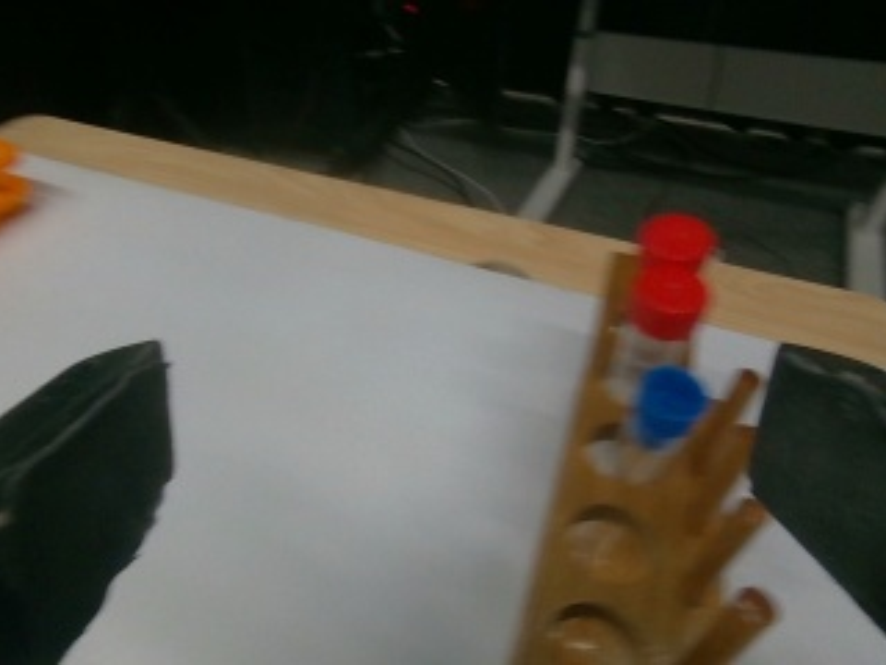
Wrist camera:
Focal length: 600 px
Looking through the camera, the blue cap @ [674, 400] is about 14.7 centimeters away.
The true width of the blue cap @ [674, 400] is 2.0 centimeters.
